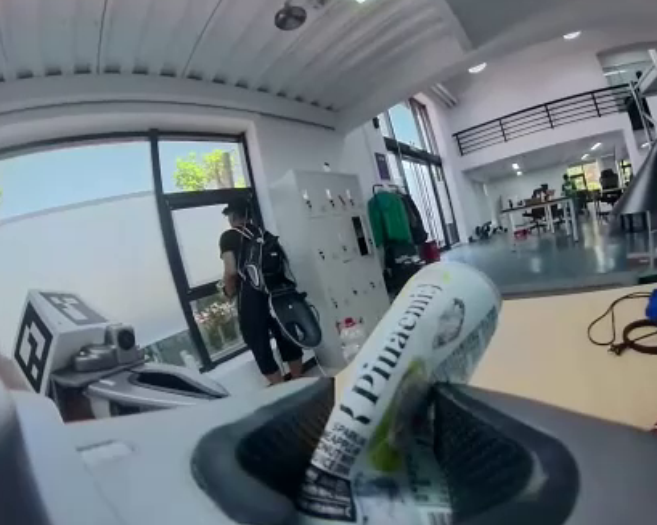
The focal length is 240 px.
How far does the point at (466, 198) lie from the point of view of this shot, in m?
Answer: 4.24 m
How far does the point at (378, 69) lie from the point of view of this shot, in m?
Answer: 2.08 m
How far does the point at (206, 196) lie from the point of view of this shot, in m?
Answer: 2.24 m
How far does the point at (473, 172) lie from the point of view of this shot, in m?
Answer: 4.25 m
